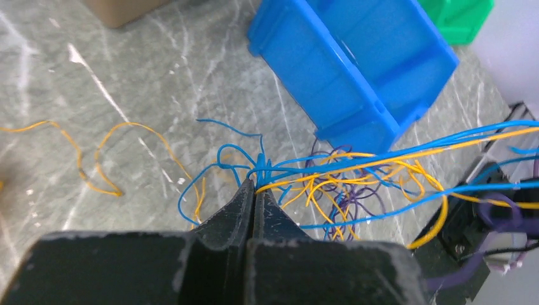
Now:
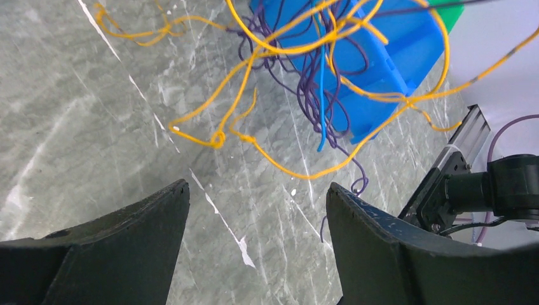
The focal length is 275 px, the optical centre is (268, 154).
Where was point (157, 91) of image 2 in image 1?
[165, 148]
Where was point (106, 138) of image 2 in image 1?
[123, 197]
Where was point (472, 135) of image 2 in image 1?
[515, 139]
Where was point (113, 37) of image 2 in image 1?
[124, 106]
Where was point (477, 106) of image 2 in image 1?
[522, 104]
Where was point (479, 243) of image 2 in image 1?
[519, 263]
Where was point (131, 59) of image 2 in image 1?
[140, 122]
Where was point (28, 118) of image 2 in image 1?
[62, 188]
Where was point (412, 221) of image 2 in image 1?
[433, 243]
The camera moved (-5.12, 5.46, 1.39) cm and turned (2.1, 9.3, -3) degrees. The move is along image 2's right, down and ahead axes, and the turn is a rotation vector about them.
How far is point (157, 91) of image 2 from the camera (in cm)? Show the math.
In image 1: (165, 148)
Lens distortion: small
Without the rotation = (165, 148) rotated by (-2.1, -9.3, 3) degrees = (111, 151)
Disparity in y = 151 - 91 = 60 px
Pixels from centre = 151 - 154 = -3 px
Depth = (focal length * move down - pixels from centre * move ahead) / disparity = (275 * 5.46 - (-3) * 1.39) / 60 = (1501.5 - (-4.17)) / 60 = 1505.67 / 60 = 25.1 cm
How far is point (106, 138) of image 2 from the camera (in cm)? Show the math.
In image 1: (123, 197)
Lens distortion: small
Without the rotation = (123, 197) rotated by (-2.1, -9.3, 3) degrees = (56, 203)
Disparity in y = 203 - 138 = 65 px
Pixels from centre = 203 - 154 = 49 px
Depth = (focal length * move down - pixels from centre * move ahead) / disparity = (275 * 5.46 - 49 * 1.39) / 65 = (1501.5 - 68.11) / 65 = 1433.39 / 65 = 22.1 cm
